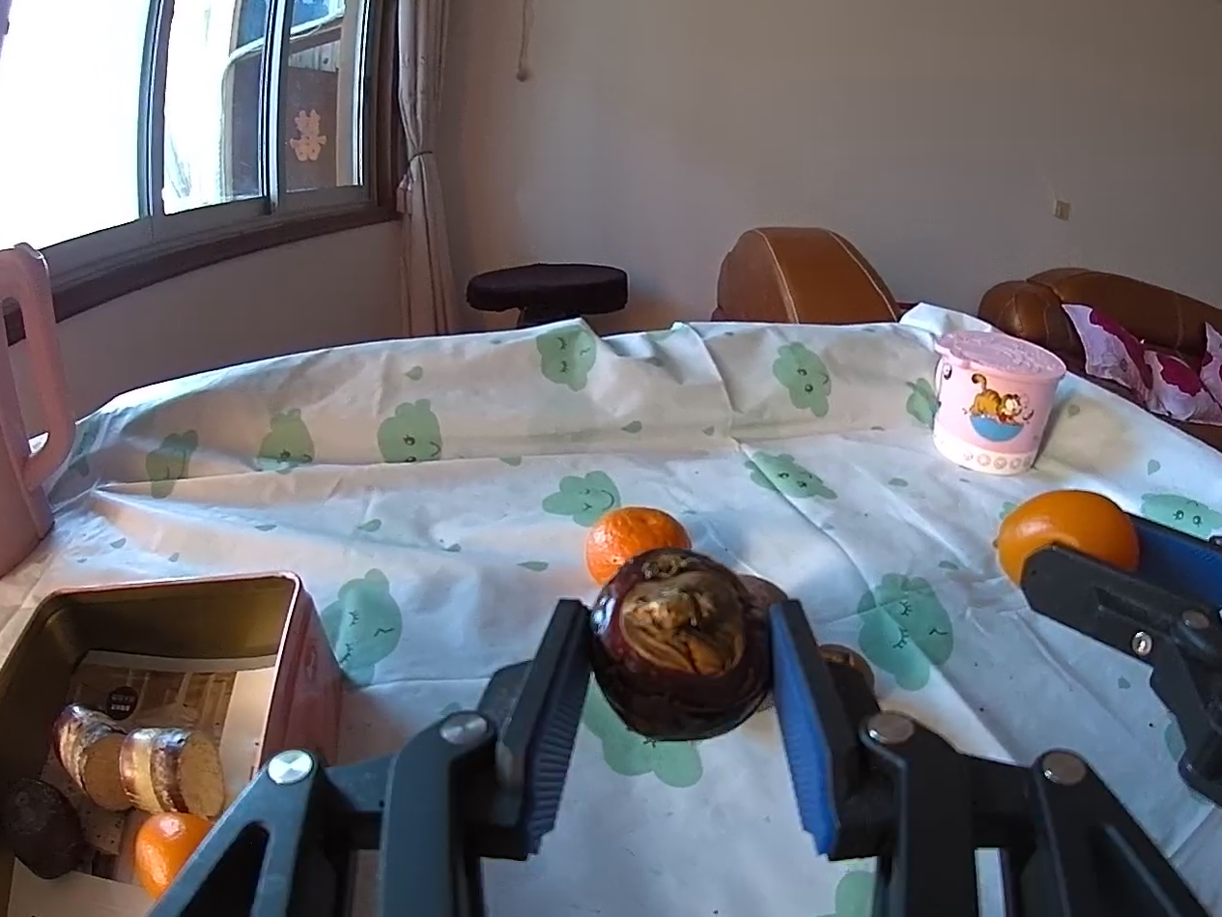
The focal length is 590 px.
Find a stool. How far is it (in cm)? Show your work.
Position in the image: (547, 292)
Edges: (470, 305), (626, 278)
Size in the image = √((626 − 470)² + (305 − 278)²) = 158 px
True size ≈ 56.1 cm
Depth = focal length × true size / size in the image = 590 × 56.1 / 158 = 209.5 cm
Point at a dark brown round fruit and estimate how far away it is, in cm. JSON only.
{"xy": [681, 636], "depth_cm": 10.3}
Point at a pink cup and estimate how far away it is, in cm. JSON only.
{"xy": [997, 384], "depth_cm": 35.4}
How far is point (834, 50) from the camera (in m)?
1.946
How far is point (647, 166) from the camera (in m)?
2.215
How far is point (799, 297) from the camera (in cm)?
128.1
